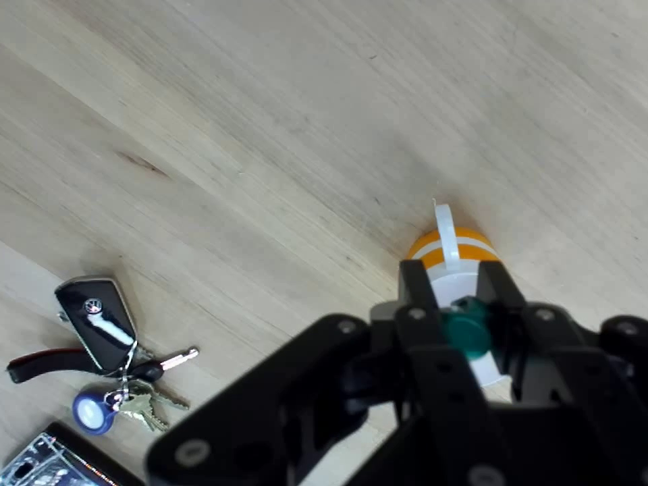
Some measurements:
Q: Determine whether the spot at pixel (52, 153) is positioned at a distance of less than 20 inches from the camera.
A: yes
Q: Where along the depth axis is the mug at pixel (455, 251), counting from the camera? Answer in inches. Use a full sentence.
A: From the viewpoint of this photo, the mug at pixel (455, 251) is 10.1 inches away.
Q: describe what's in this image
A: A black gripper is over an orange and white cup-like object with a handle, with a bunch of keys and the corner of a dark, shiny object at the lower left.
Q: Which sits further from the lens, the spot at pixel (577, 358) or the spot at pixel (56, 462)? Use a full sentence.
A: As for the spot at pixel (56, 462) and the spot at pixel (577, 358), the farther away is the spot at pixel (56, 462).
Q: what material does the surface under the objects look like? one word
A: Wood
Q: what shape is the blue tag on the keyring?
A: Round, like a disc
